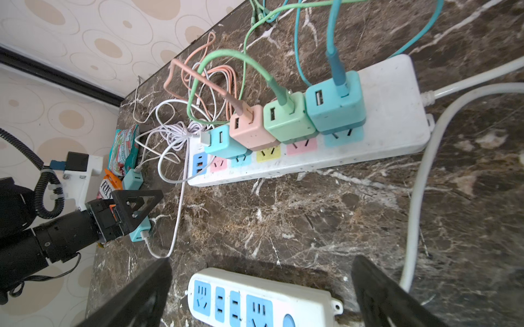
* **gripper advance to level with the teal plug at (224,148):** 0.122 m
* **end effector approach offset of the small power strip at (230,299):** 0.061 m
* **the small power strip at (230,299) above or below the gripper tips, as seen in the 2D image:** below
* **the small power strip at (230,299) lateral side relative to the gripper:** left
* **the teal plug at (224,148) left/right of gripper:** left
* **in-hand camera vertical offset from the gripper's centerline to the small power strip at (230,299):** 0.140 m down
